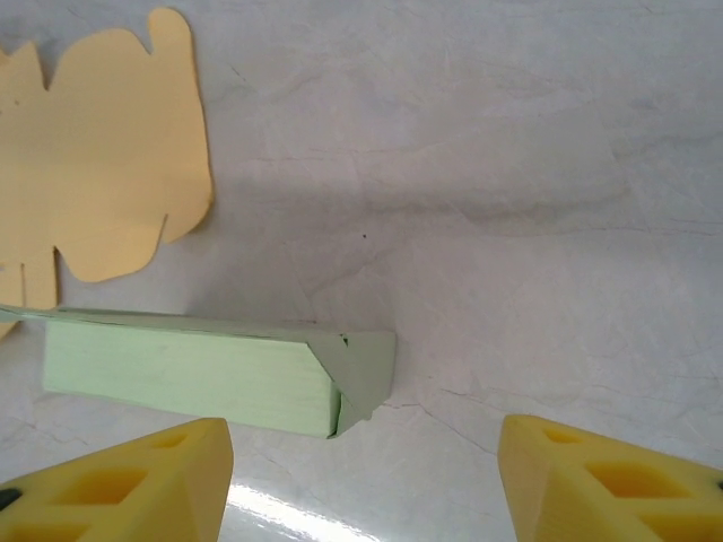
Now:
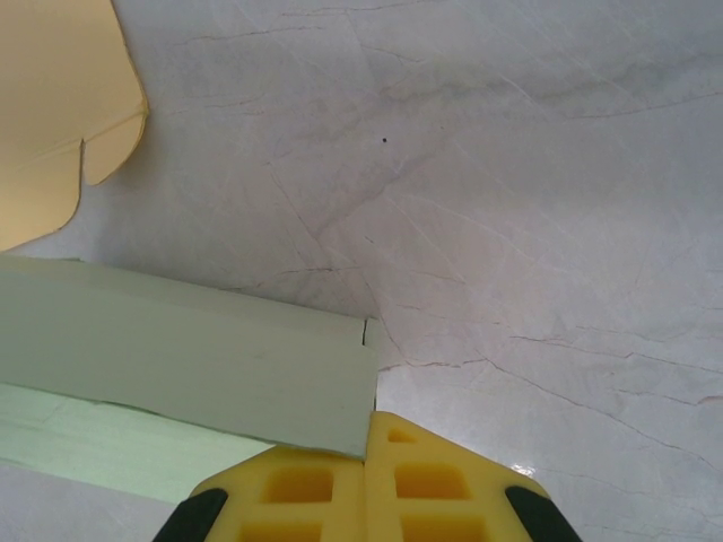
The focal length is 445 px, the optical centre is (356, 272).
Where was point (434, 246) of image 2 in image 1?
[390, 314]
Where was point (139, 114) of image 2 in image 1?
[206, 201]
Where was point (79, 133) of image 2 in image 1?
[163, 210]
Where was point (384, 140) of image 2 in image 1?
[364, 236]
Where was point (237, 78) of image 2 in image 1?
[274, 185]
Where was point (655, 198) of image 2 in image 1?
[550, 296]
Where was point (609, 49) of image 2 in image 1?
[521, 192]
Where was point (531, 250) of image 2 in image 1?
[459, 324]
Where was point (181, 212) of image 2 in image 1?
[220, 269]
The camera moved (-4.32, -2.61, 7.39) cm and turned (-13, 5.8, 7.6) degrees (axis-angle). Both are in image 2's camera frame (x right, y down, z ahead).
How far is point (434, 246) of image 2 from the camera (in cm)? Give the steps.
Match in image 1: (390, 314)
Lens distortion: small
Without the rotation = (390, 314) rotated by (13, -5.8, -7.6) degrees = (343, 211)
Disparity in x = 343 - 434 = -91 px
Pixels from centre = 343 - 356 = -13 px
Depth = (focal length · move right - pixels from centre · move ahead) / disparity = (445 · (-4.32) - (-13) · 7.39) / (-91) = (-1922.4 - (-96.07)) / (-91) = -1826.33 / (-91) = 20.1 cm
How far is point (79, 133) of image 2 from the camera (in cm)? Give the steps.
Match in image 1: (163, 210)
Lens distortion: small
Without the rotation = (163, 210) rotated by (13, -5.8, -7.6) degrees = (80, 129)
Disparity in y = 129 - 133 = -4 px, too small to triangulate
Estimated depth ≈ 22.3 cm
